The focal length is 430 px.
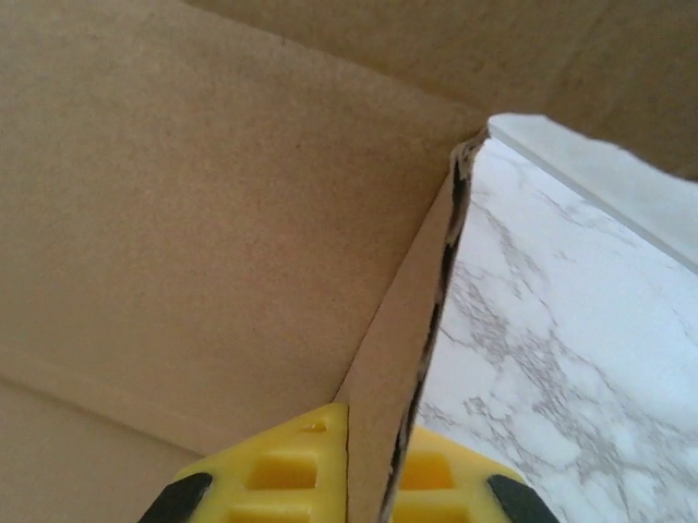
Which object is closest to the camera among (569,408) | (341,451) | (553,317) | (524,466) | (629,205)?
(341,451)

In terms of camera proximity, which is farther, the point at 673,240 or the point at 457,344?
the point at 673,240

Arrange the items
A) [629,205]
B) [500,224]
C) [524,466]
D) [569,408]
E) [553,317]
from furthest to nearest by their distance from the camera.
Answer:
[629,205], [500,224], [553,317], [569,408], [524,466]

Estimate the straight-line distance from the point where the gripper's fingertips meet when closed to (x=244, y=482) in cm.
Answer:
3.4

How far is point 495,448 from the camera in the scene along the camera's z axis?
0.760ft

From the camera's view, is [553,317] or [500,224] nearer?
[553,317]

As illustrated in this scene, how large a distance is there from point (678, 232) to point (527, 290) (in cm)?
14.9

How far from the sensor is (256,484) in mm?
67

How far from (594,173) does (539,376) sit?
0.617 ft

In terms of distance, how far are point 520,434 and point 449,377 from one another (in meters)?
0.05

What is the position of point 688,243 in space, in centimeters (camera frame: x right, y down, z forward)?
(26.1, -1.7, 32.7)

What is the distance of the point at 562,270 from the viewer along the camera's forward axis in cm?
29.8

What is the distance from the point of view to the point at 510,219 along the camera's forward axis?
314mm

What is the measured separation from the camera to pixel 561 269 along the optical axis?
0.980 feet

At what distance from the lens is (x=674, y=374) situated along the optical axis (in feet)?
0.89

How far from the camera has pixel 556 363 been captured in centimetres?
26.2

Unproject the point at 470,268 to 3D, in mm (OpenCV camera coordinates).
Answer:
(82, 2, 287)

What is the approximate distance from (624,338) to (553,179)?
134 millimetres

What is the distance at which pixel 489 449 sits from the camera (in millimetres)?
231

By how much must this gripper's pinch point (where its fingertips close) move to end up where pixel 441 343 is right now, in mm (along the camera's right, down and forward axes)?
(55, 11, 164)

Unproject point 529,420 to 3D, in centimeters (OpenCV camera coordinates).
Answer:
(10.3, 8.8, 24.2)

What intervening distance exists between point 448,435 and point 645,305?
175 millimetres

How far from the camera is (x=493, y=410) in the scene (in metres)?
0.24

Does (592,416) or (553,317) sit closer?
(592,416)

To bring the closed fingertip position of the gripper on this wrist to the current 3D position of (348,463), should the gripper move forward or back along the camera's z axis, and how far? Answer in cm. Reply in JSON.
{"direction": "back", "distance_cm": 2.6}

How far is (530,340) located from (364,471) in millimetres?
233

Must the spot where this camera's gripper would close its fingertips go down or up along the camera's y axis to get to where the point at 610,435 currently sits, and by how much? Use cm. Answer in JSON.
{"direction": "down", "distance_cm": 6.2}
